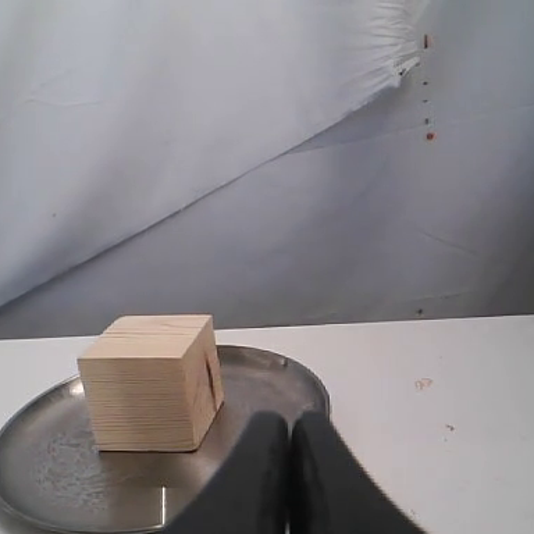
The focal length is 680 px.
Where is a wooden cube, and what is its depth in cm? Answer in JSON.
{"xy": [152, 383], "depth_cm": 49.1}
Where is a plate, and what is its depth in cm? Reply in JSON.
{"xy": [45, 465], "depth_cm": 51.2}
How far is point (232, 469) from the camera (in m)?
0.093
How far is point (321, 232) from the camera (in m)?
0.929
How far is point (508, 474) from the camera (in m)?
0.455
